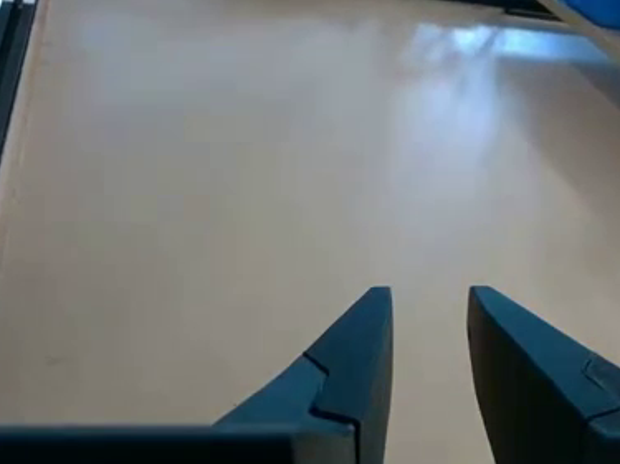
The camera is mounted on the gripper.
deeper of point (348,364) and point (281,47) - Point (281,47).
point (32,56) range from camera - 36 cm.
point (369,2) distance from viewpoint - 54 cm.
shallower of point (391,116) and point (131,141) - Point (131,141).
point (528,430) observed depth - 7 cm.
